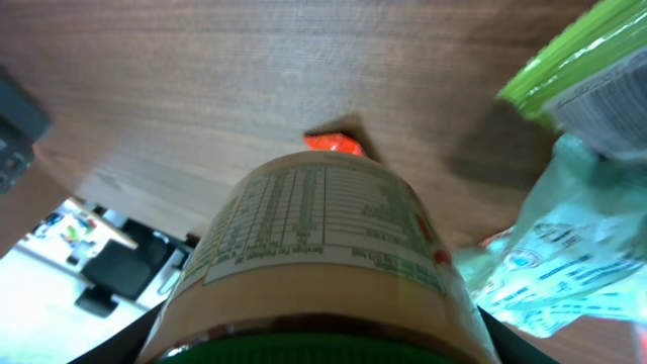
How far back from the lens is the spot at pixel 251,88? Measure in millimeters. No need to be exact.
160

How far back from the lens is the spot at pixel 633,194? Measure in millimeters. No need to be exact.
87

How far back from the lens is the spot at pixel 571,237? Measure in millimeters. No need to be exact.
98

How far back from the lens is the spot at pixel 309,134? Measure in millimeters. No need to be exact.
169

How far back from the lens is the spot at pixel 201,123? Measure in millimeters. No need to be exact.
210

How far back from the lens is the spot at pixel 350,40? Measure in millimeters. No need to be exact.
115

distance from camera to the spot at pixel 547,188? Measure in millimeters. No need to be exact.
97

